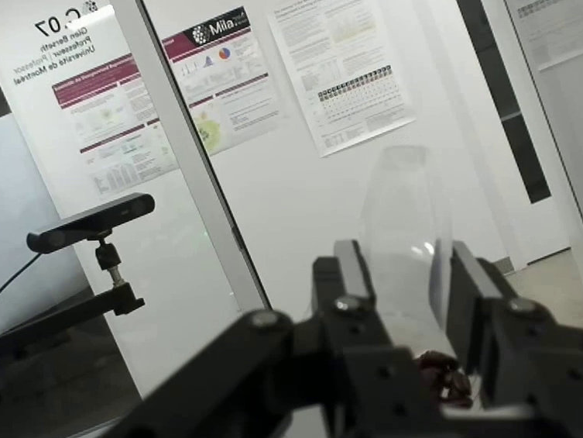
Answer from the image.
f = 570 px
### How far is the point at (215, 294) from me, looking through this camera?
2.97 m.

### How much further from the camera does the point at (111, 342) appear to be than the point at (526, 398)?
2.96 m.

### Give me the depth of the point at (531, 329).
0.12 m.

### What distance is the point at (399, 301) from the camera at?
0.16 m.

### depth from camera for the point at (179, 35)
2.81 m.

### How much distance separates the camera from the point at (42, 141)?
2.89 m.

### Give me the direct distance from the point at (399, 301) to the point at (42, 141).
3.05 m.

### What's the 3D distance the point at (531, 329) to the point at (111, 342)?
3.18 m.

